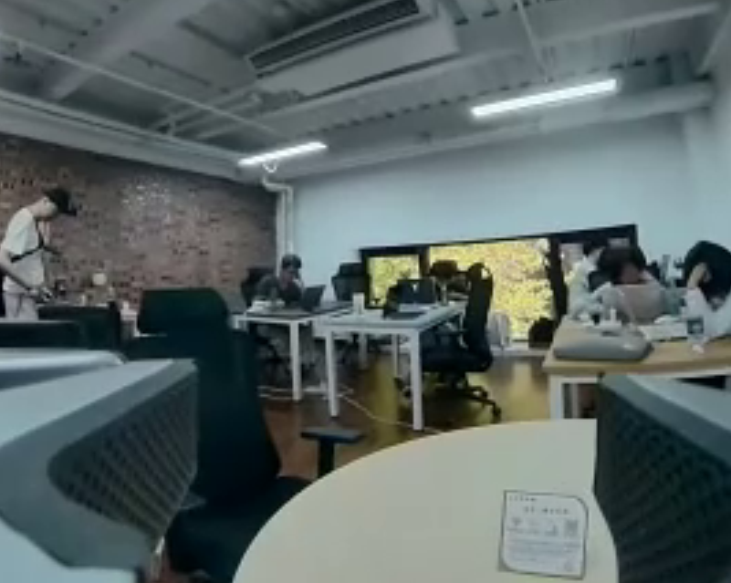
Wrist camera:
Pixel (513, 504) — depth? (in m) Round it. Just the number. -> 0.6
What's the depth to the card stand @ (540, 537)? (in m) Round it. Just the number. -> 0.5
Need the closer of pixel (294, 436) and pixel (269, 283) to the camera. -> pixel (294, 436)
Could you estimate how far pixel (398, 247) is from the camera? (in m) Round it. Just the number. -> 5.1
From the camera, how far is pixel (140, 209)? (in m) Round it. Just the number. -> 4.2
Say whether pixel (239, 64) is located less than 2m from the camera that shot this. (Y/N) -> N
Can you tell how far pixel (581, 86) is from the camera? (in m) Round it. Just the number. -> 2.5
